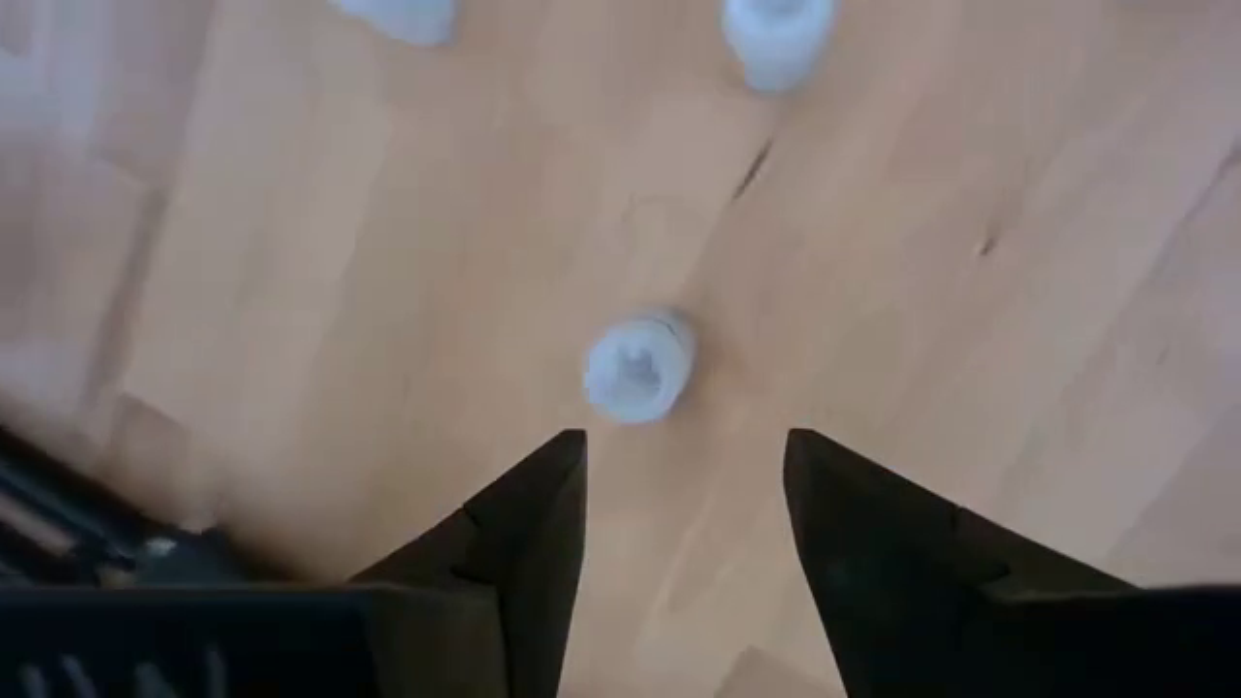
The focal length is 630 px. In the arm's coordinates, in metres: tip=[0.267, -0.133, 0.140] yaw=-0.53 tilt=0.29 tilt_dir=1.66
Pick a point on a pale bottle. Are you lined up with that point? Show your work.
Pale bottle: at (638, 367)
Where the gripper would land: (715, 361)
Offset right in the picture: about -0.022 m
Offset up in the picture: about 0.004 m
Picture right, in the arm's axes = (cos(yaw), sin(yaw)) = (cos(-0.53), sin(-0.53)) = (0.863, -0.506)
Picture up, in the arm's axes = (-sin(yaw), cos(yaw)) = (0.506, 0.863)
Move = offset right * picture right + offset up * picture up = -0.022 * (0.863, -0.506) + 0.004 * (0.506, 0.863) = (-0.017, 0.015) m
Target = tip + move = (0.267, -0.133) + (-0.017, 0.015) = (0.250, -0.118) m
Distance to move = sqrt((-0.017)^2 + 0.015^2) = 0.023 m
Lined up (within 0.02 m)? 0.023 >= 0.02, so no
